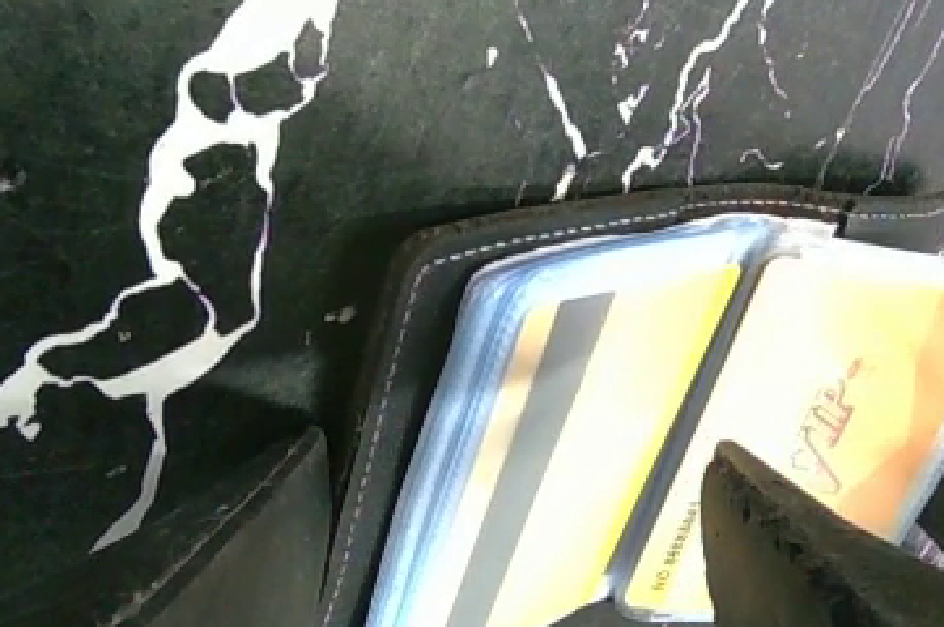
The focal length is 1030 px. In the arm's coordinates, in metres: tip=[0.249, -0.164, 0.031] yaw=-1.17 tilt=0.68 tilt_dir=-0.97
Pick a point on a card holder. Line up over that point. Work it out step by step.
Card holder: at (430, 270)
Where the gripper would land: (474, 415)
Offset right in the image ≈ -0.002 m
Offset up in the image ≈ 0.026 m
Image right, in the arm's axes = (cos(yaw), sin(yaw)) = (cos(-1.17), sin(-1.17)) = (0.390, -0.921)
Image up, in the arm's axes = (-sin(yaw), cos(yaw)) = (0.921, 0.390)
Move = offset right × image right + offset up × image up = -0.002 × (0.390, -0.921) + 0.026 × (0.921, 0.390) = (0.023, 0.012) m
Goal = tip + move = (0.249, -0.164) + (0.023, 0.012) = (0.272, -0.152) m
Length of the move = √(0.023² + 0.012²) = 0.026 m
Lined up before the move (within 0.02 m)? 0.026 ≥ 0.02, so no
